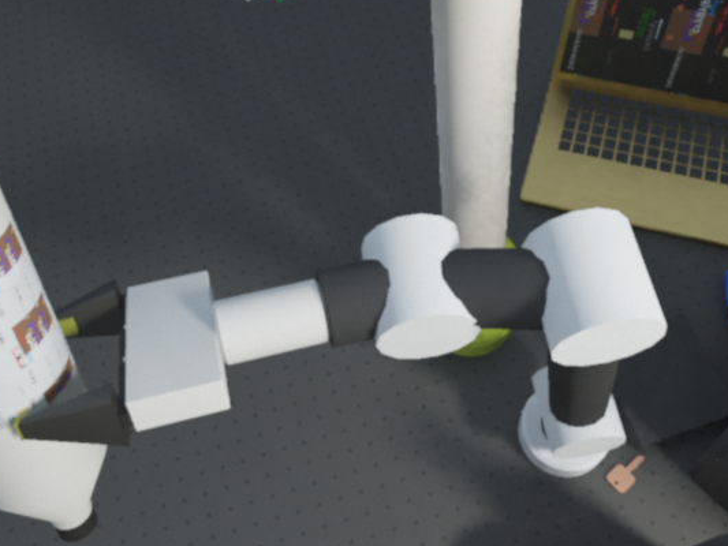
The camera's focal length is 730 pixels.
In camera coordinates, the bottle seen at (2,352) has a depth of 426mm.
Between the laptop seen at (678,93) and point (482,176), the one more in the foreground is point (482,176).
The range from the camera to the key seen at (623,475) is 784mm.
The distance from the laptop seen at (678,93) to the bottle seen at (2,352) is 909mm.
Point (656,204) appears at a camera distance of 930mm.
